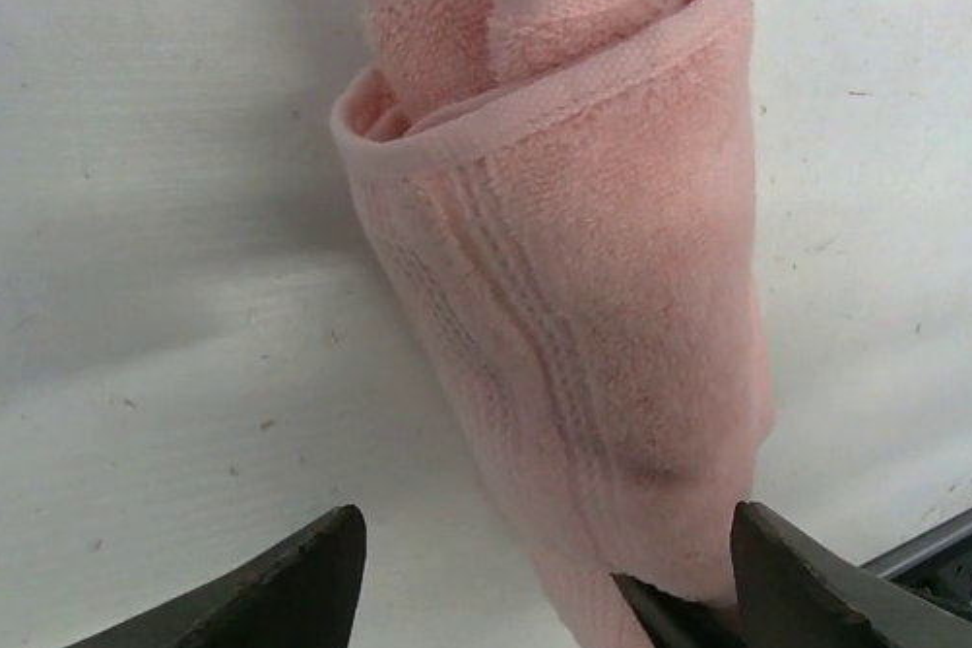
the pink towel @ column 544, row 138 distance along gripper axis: 1.3 inches
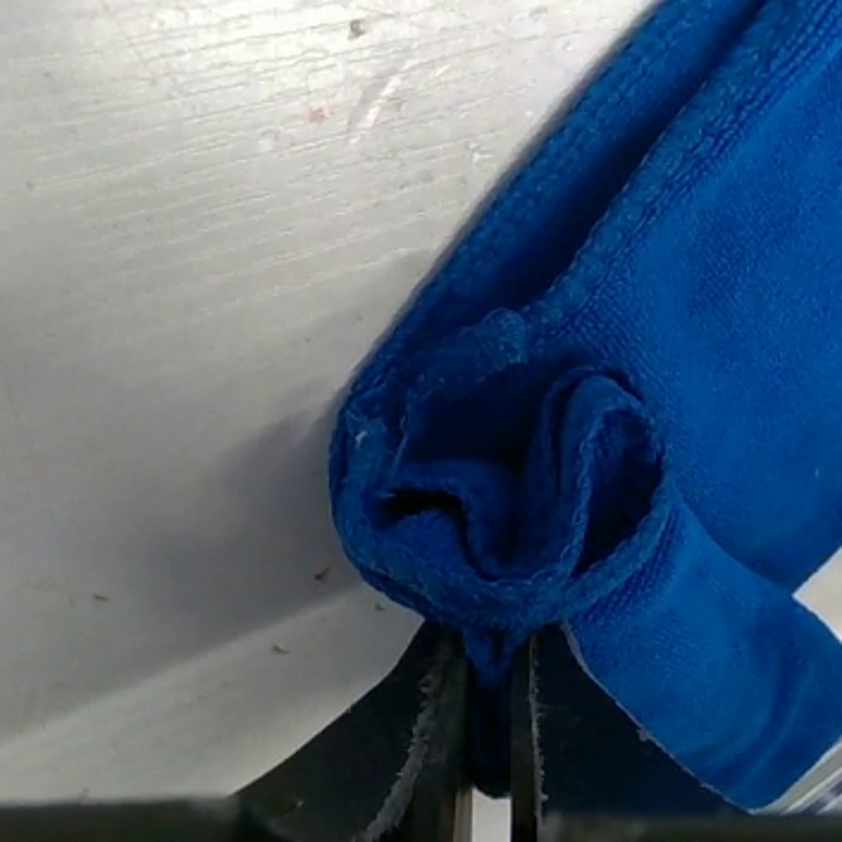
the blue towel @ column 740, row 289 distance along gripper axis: 1.8 inches
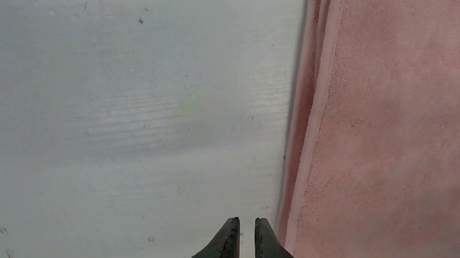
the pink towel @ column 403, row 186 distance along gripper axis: 2.7 inches
